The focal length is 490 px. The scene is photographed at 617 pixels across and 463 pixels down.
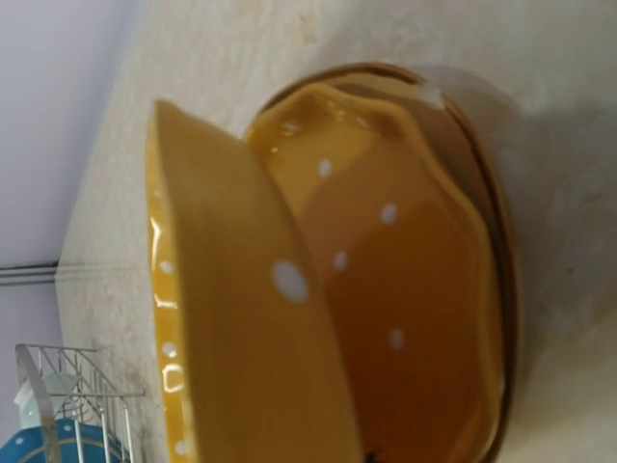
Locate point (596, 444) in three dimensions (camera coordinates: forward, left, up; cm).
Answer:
(13.6, -9.3, -6.8)

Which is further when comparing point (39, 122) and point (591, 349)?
point (39, 122)

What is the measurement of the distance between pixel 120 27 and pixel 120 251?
0.855 ft

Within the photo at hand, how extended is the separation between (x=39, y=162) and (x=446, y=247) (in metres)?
0.722

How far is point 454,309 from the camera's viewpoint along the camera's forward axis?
0.465 feet

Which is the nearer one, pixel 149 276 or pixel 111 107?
pixel 149 276

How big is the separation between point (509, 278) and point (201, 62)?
0.994 ft

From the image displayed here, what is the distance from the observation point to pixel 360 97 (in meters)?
0.172

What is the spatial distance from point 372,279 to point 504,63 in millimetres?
91

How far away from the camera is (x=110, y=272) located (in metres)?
0.595

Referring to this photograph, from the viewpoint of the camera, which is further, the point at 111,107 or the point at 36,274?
the point at 36,274

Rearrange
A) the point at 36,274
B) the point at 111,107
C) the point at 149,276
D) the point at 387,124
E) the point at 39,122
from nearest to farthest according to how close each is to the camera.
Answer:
1. the point at 387,124
2. the point at 149,276
3. the point at 111,107
4. the point at 39,122
5. the point at 36,274

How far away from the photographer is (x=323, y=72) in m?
0.196

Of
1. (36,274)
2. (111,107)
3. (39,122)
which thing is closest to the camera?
(111,107)

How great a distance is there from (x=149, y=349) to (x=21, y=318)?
682mm

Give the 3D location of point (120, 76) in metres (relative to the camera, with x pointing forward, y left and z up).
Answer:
(0.548, 0.218, 0.184)

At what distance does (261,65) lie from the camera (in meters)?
0.291

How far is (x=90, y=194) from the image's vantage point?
2.226 feet

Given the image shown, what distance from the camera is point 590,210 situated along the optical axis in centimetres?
13.9

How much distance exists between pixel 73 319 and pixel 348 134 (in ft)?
2.637

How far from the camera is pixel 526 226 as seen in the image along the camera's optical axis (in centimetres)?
15.7

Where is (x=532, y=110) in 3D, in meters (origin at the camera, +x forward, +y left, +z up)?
(0.154, -0.077, 0.041)

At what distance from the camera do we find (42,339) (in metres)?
0.979
